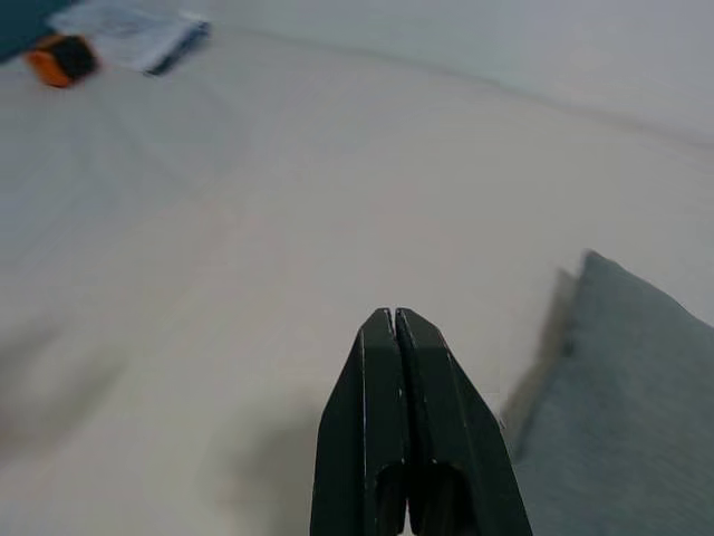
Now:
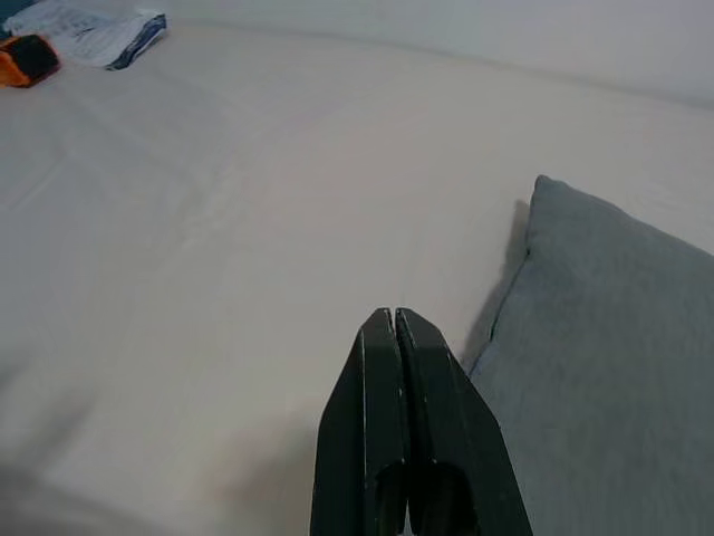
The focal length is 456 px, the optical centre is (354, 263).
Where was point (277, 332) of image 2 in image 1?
[281, 400]
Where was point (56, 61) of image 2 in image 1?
[95, 63]
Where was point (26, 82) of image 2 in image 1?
[64, 82]
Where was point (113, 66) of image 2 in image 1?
[151, 71]
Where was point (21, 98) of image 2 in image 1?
[58, 97]
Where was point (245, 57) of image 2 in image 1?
[285, 72]
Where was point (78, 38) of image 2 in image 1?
[122, 40]
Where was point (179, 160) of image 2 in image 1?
[203, 184]
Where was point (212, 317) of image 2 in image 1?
[215, 375]
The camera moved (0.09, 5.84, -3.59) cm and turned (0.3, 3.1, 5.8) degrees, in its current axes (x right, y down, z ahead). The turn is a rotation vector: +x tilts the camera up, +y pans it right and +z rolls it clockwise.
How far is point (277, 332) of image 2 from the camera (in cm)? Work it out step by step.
Same point in image 1: (281, 400)
Lens distortion: small
Without the rotation = (281, 400) rotated by (-0.3, -3.1, -5.8) degrees = (270, 412)
Disparity in y = 412 - 332 = 80 px
Pixels from centre = 412 - 263 = 149 px
Depth = (focal length * move down - pixels from centre * move ahead) / disparity = (456 * 5.84 - 149 * (-3.59)) / 80 = (2663.04 - (-534.91)) / 80 = 3197.95 / 80 = 40.0 cm
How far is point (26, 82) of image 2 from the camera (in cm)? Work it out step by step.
Same point in image 1: (64, 82)
Lens distortion: small
Without the rotation = (64, 82) rotated by (-0.3, -3.1, -5.8) degrees = (11, 110)
Disparity in y = 110 - 82 = 28 px
Pixels from centre = 110 - 263 = -153 px
Depth = (focal length * move down - pixels from centre * move ahead) / disparity = (456 * 5.84 - (-153) * (-3.59)) / 28 = (2663.04 - 549.27) / 28 = 2113.77 / 28 = 75.5 cm
